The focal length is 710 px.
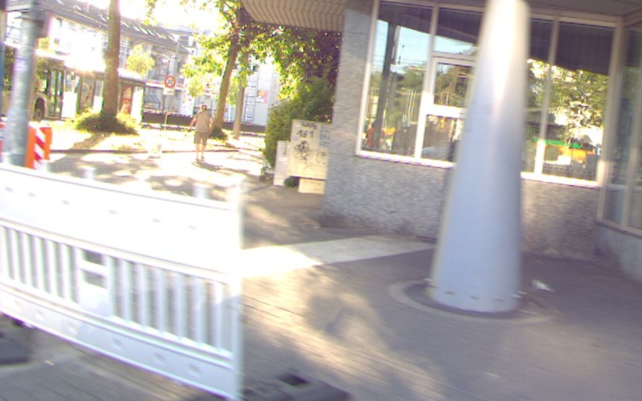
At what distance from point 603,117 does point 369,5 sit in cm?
335

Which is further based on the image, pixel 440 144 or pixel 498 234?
pixel 440 144

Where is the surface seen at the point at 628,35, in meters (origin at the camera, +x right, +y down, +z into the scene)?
(3.82, -1.98, 8.26)

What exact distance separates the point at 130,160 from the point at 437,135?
10638 mm

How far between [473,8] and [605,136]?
230 cm

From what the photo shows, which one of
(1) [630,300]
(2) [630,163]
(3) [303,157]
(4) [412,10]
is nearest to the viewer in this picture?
(1) [630,300]

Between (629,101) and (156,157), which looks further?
(156,157)

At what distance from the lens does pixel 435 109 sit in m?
8.99

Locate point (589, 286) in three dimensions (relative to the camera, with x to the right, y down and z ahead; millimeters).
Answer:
(2777, 877, 7067)

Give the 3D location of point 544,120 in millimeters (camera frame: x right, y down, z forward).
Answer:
(2809, -956, 8586)

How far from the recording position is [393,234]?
362 inches

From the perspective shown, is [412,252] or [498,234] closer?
[498,234]

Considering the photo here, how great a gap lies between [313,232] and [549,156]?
3.17 meters

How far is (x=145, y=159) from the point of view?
61.0ft

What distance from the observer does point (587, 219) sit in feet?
28.1

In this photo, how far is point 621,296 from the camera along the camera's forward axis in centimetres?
667

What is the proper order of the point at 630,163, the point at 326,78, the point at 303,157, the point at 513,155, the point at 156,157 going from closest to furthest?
the point at 513,155
the point at 630,163
the point at 303,157
the point at 326,78
the point at 156,157

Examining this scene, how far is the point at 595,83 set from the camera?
860 cm

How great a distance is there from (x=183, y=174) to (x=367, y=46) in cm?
730

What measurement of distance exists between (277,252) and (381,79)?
2835 mm

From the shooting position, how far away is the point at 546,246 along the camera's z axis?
8712mm

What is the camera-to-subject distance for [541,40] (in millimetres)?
8702

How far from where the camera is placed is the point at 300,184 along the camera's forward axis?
1429 cm
